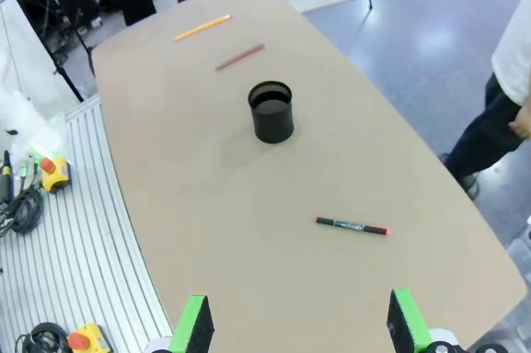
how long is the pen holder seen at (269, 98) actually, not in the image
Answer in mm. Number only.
122
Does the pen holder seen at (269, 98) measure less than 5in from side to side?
yes
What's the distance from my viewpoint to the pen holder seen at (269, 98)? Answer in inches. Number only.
25.1
